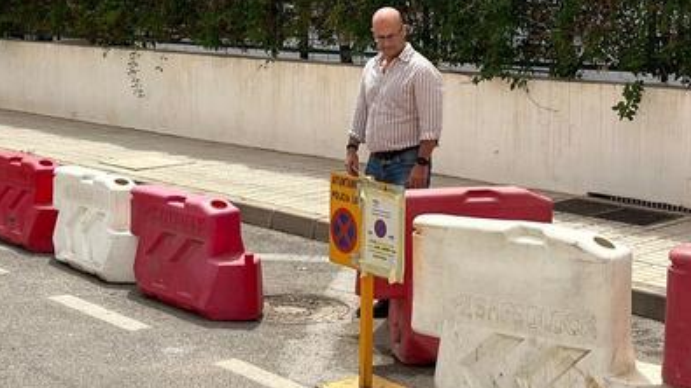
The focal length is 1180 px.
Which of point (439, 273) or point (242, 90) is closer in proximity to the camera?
point (439, 273)

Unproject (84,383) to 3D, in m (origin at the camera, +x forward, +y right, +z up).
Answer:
(5.68, -1.21, -0.88)

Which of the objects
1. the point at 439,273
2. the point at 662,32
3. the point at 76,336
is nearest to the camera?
the point at 439,273

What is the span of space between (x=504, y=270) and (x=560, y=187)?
19.2 feet

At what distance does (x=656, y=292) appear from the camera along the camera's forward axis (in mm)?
7169

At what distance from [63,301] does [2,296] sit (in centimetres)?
41

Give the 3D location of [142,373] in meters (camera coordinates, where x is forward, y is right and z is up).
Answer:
(5.86, -0.98, -0.86)

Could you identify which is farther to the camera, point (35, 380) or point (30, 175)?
point (30, 175)

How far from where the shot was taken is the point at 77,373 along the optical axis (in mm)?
5846

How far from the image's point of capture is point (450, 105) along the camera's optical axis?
11.7 metres

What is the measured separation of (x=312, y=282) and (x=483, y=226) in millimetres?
3029

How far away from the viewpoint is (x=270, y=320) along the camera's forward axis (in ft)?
22.8

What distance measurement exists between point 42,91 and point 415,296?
13.7m

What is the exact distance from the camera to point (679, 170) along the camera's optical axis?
971cm

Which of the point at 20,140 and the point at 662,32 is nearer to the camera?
the point at 662,32

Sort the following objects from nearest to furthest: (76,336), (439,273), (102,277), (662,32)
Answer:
(439,273)
(76,336)
(102,277)
(662,32)

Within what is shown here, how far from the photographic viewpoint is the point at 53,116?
17935 millimetres

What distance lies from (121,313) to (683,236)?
13.9 ft

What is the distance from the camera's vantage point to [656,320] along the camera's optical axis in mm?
7107

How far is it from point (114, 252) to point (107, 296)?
0.37 meters

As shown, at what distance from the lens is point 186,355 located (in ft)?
20.3

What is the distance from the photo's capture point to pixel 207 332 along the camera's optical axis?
21.8 ft

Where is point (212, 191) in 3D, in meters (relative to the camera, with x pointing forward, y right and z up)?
(11.06, -1.23, 0.03)
